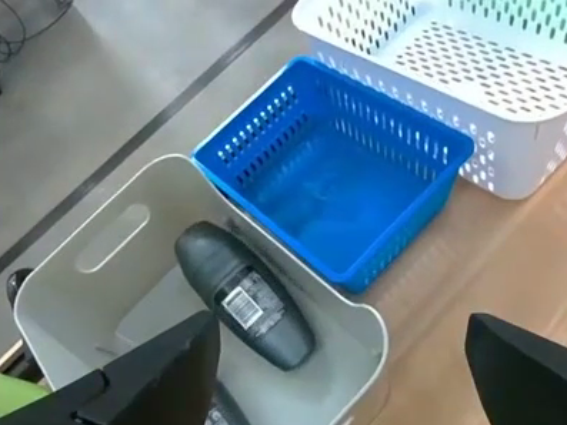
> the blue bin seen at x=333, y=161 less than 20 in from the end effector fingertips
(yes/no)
yes
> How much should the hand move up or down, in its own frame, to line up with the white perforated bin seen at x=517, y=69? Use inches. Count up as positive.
2.9
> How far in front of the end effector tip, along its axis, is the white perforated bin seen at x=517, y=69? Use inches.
10.6
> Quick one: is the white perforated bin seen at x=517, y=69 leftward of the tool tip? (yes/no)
no
